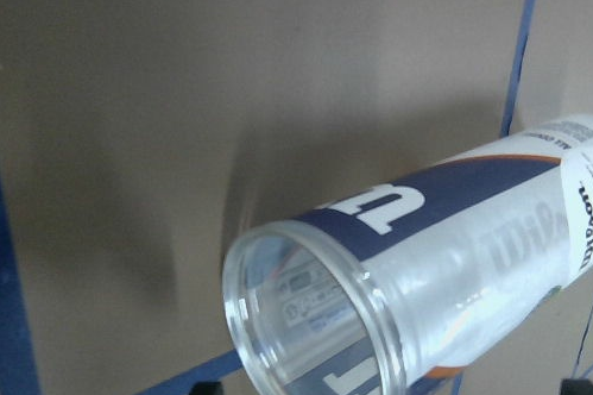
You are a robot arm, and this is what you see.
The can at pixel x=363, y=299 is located 29 millimeters from the end effector's fingertips.
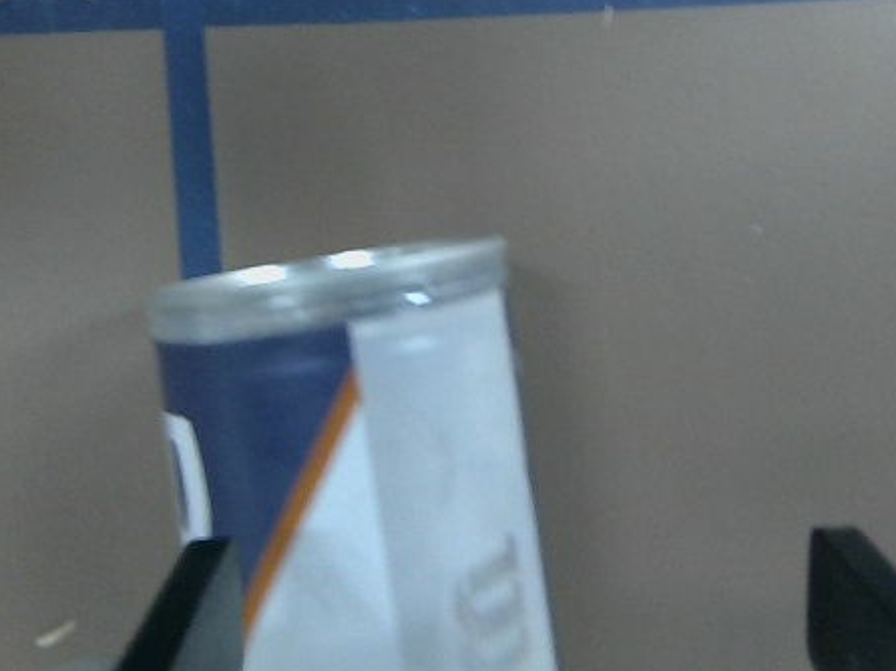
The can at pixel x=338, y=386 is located 43 millimeters from the end effector's fingertips.
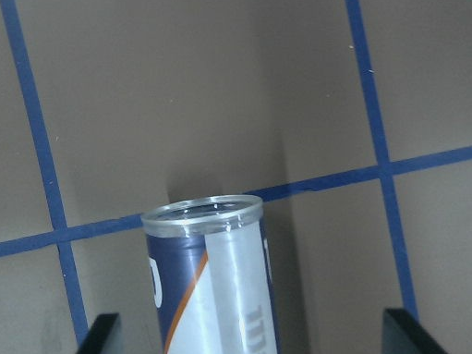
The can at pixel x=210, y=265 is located 79 millimeters from the end effector's fingertips.
